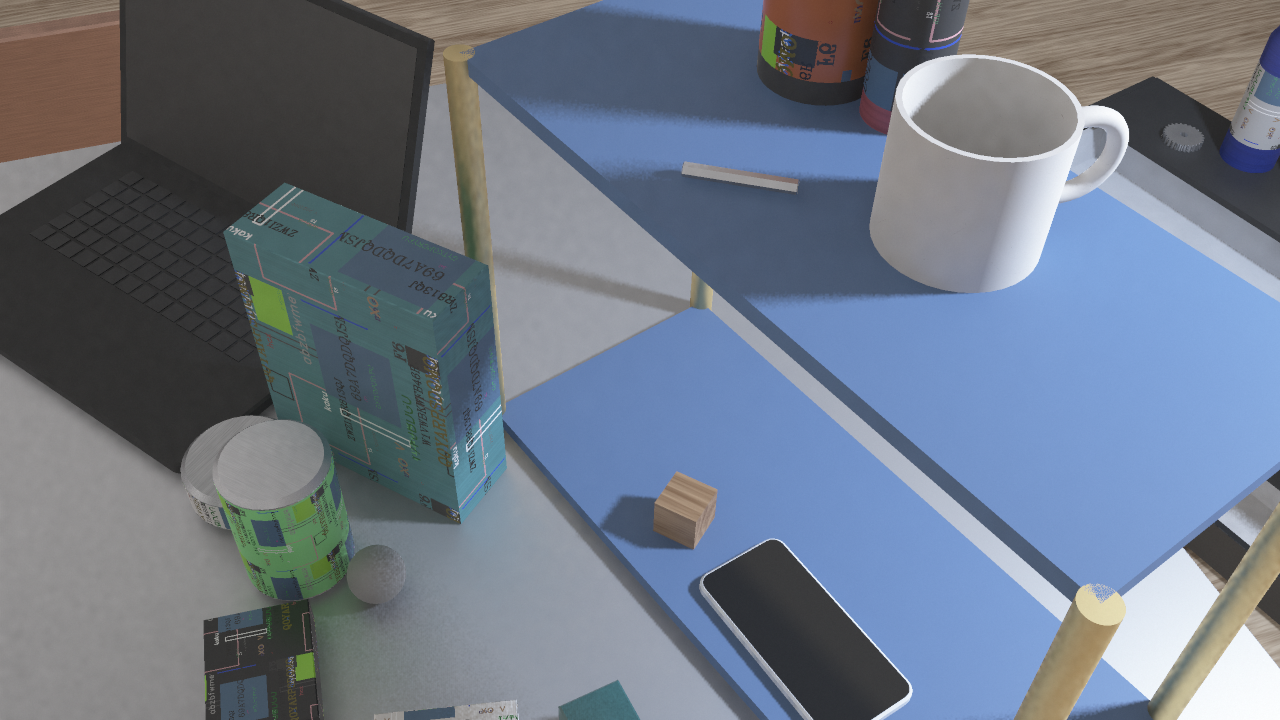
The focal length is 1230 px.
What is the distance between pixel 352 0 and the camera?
288.3cm

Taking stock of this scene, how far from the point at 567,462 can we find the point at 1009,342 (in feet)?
1.383

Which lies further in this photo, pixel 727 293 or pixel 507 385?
pixel 507 385

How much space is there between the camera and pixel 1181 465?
512mm

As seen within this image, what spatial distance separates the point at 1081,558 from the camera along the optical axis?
18.82 inches

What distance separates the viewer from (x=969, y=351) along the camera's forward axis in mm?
555

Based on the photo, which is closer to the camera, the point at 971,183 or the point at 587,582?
the point at 971,183

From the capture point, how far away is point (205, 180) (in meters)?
1.118

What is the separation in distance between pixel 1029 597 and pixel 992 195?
0.392 metres

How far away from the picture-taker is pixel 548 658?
80.7cm

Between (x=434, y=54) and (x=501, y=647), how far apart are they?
2138mm

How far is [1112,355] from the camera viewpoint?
55.6cm

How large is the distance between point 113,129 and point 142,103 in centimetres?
92.7

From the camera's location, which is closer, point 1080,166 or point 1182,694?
point 1182,694

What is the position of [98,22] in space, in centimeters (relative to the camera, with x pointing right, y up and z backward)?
(-81.4, 50.7, -184.3)

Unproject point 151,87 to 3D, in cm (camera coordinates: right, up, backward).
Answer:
(-44.4, 24.8, -111.4)

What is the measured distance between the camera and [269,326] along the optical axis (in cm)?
83.5
